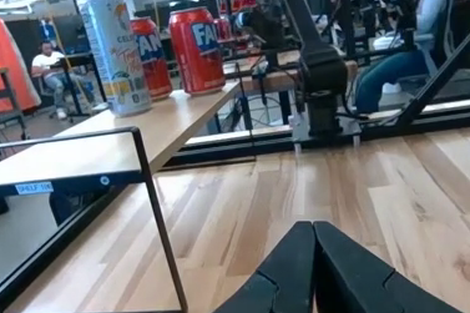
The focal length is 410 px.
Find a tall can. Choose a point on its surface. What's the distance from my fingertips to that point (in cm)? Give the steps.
Where the fingertips would meet: at (315, 241), depth ≈ 11.0 cm
Tall can: at (193, 30), depth ≈ 57.0 cm
Ahead = object depth - fingertip depth = 57.0 - 11.0 = 46.0 cm
Right of the fingertips ≈ -12.9 cm
Down from the fingertips ≈ -21.7 cm
Distance = sqrt(ahead^2 + right^2 + down^2) = sqrt(46.0^2 + (-12.9)^2 + (-21.7)^2) = 52.5 cm
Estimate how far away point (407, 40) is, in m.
1.859
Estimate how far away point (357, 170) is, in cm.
63.1
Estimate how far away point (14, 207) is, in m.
3.207
